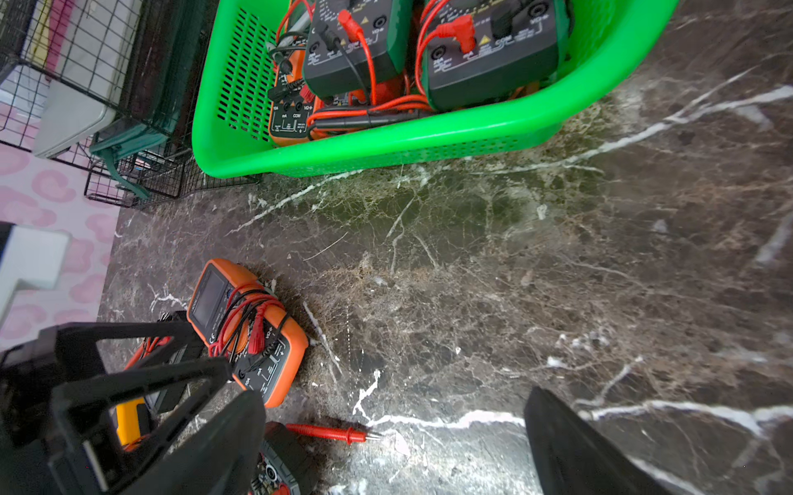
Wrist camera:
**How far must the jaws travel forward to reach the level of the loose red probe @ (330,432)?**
94 millimetres.

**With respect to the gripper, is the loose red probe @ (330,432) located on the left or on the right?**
Left.

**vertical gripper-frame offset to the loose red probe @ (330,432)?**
166 millimetres down.

